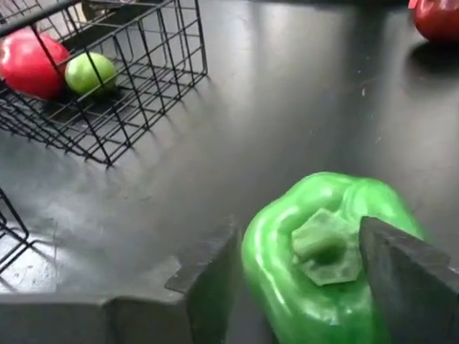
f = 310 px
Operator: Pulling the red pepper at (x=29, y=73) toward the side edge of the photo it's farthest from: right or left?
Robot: right
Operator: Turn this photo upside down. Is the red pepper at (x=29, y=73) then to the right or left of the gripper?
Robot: right
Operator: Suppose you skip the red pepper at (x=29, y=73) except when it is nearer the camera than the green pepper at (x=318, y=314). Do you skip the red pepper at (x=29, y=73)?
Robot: yes
